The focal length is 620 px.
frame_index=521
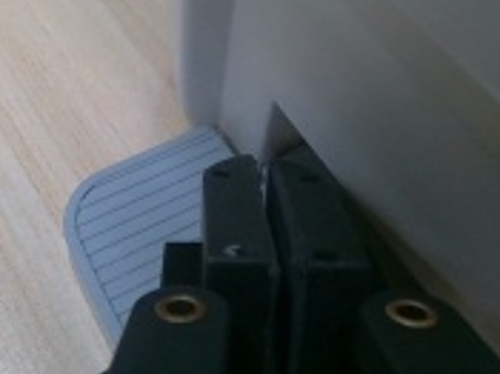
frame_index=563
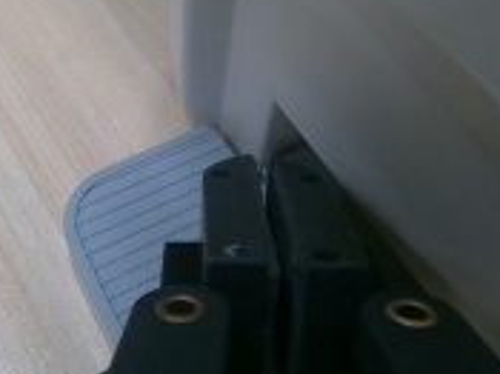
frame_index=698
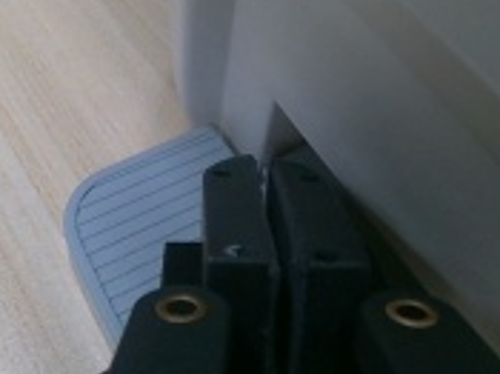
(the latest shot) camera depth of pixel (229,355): 6 cm
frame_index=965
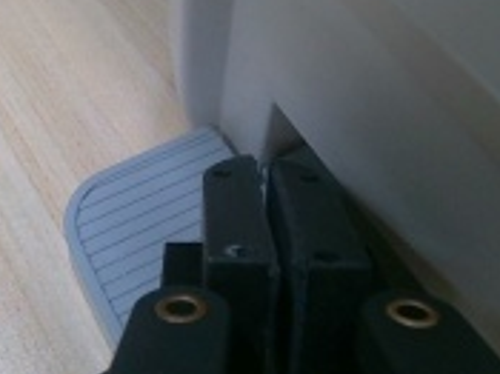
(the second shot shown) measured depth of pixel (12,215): 12 cm
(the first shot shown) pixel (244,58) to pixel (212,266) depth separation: 3 cm
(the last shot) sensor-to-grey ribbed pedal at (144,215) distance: 10 cm
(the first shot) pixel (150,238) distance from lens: 10 cm
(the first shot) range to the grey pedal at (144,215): 10 cm
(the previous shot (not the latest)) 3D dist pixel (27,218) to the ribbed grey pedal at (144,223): 3 cm
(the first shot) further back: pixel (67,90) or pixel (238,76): pixel (67,90)
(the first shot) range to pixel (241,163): 10 cm
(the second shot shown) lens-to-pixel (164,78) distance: 15 cm
